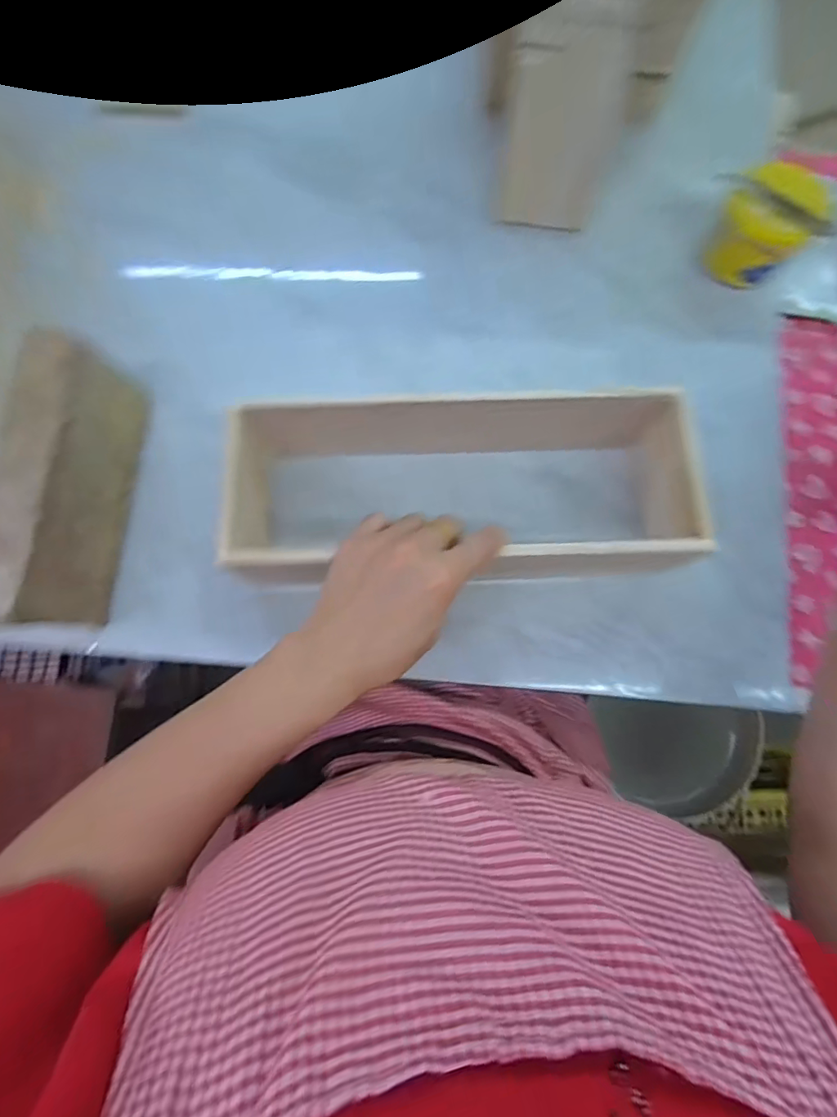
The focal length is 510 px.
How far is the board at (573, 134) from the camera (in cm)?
43.6
